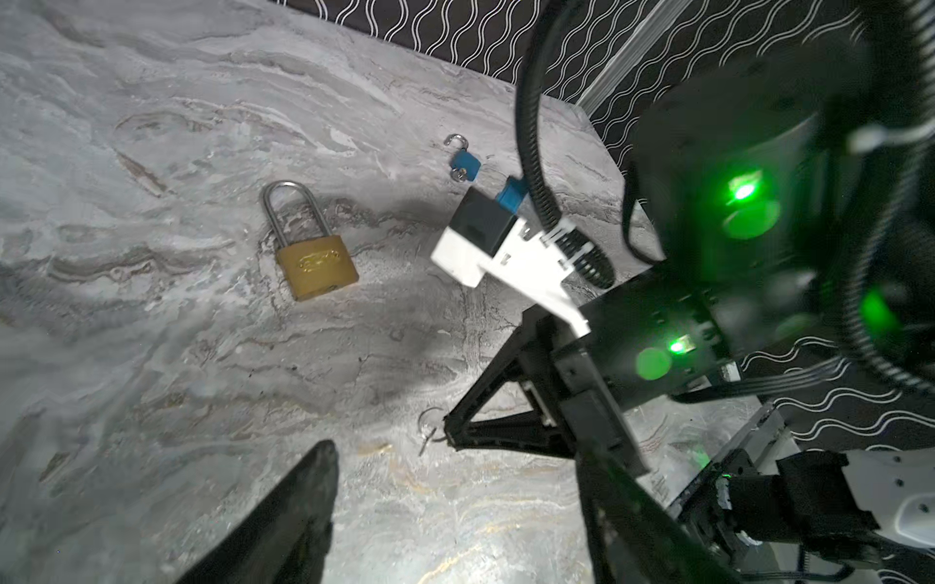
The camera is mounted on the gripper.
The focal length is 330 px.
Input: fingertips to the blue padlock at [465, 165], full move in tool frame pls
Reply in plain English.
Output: Measured from the fingertips in the gripper frame, the blue padlock at [465, 165] lies 0.6 in to the right, 0.3 in up and 16.5 in forward.
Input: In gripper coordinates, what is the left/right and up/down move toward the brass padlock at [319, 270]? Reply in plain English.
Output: Aligning the claw with the brass padlock at [319, 270] in the tool frame takes 4.7 in to the left and 1.5 in down.
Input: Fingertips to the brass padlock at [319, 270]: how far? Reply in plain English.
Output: The distance separating the brass padlock at [319, 270] from the fingertips is 9.2 in.
